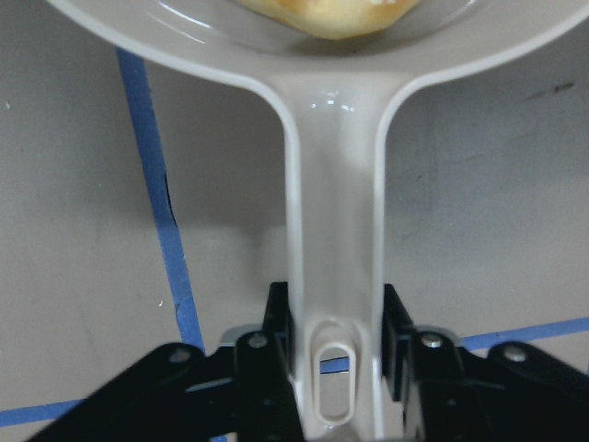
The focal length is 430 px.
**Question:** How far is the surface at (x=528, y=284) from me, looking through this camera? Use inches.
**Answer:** 9.2 in

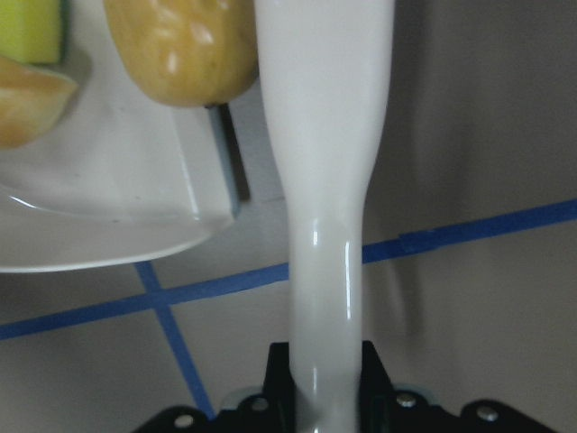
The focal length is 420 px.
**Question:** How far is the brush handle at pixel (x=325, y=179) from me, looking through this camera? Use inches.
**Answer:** 4.7 in

